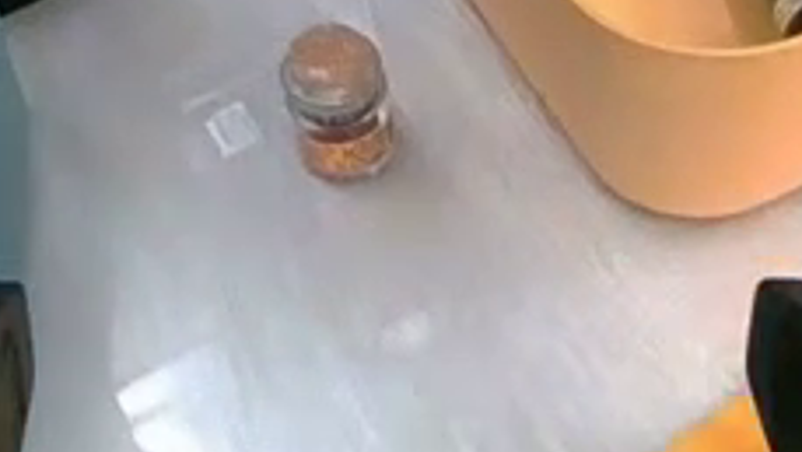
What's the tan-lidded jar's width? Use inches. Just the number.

1.5

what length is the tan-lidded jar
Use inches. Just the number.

2.5

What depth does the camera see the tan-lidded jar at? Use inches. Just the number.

17.0

